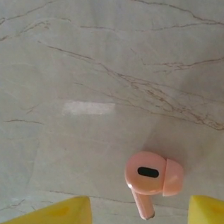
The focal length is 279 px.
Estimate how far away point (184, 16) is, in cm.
8.3
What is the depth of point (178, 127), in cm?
9.9
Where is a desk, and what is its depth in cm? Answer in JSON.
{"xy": [123, 42], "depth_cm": 9.1}
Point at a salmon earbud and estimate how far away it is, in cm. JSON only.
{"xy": [150, 178], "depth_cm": 9.6}
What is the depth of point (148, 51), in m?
0.09
